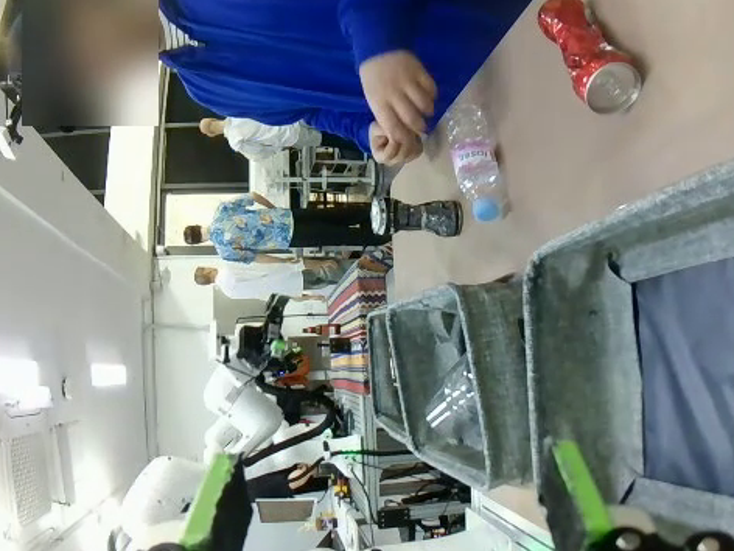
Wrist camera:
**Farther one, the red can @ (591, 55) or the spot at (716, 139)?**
red can @ (591, 55)

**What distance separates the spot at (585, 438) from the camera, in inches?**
16.9

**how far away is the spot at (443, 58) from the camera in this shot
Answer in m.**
0.834

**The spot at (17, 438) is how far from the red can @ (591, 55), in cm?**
314.2

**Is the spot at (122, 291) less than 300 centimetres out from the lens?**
No.

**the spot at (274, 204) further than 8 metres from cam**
No.

